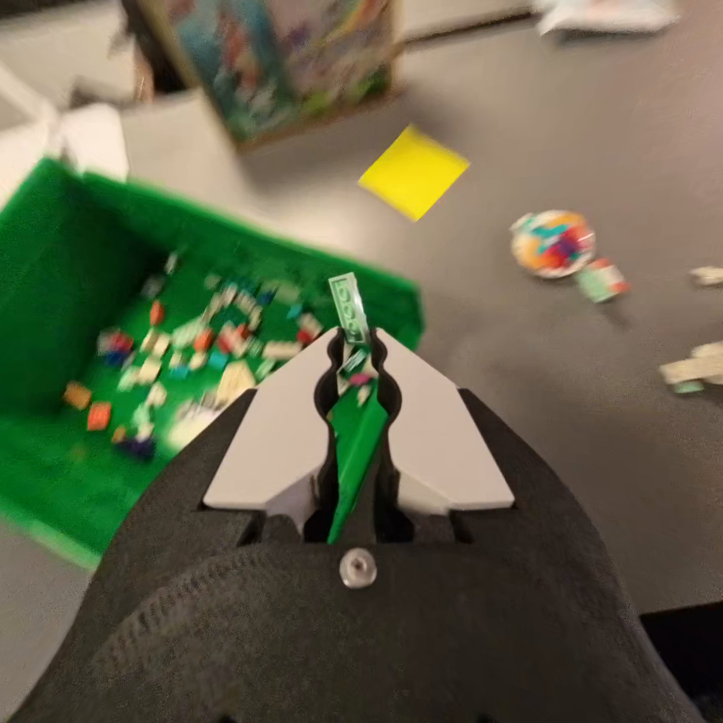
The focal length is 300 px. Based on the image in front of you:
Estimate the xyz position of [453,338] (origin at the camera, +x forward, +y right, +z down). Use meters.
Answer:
(0.275, 0.083, -0.021)

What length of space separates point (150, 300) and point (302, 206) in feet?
0.58

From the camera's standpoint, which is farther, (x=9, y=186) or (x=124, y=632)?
(x=9, y=186)

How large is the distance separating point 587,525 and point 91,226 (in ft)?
1.18

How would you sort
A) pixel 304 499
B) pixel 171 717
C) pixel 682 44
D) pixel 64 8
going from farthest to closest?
pixel 64 8, pixel 682 44, pixel 304 499, pixel 171 717

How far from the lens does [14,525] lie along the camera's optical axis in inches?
10.35

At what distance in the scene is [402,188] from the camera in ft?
1.02

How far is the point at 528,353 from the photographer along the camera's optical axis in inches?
10.56

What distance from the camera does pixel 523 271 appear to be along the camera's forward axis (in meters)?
0.28

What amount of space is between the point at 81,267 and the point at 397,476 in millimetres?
325

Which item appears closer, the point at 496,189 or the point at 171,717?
the point at 171,717

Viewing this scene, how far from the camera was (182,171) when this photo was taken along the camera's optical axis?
329mm

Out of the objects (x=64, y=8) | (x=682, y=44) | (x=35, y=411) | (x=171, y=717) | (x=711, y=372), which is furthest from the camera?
(x=64, y=8)

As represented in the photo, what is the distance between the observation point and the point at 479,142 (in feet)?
1.04

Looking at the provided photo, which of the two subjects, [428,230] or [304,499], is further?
[428,230]

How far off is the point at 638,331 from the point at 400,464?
1.012ft

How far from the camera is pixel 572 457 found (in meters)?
0.25

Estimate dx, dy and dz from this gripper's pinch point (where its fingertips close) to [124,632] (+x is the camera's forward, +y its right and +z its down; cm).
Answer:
(-10.8, -3.5, 5.5)

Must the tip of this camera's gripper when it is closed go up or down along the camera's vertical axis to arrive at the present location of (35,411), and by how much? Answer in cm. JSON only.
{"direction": "down", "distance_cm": 5.8}

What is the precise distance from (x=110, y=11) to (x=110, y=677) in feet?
2.18

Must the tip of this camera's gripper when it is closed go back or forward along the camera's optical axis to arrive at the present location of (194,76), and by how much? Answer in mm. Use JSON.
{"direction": "forward", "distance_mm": 105}

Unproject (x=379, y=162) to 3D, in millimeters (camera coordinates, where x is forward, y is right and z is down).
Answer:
(318, 19, -209)

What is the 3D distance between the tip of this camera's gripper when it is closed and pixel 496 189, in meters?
0.26

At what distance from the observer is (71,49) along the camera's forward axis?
1.236ft

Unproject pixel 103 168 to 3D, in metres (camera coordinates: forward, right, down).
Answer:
(0.330, -0.281, -0.210)

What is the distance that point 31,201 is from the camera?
0.701 feet

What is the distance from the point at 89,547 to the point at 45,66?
0.56 metres
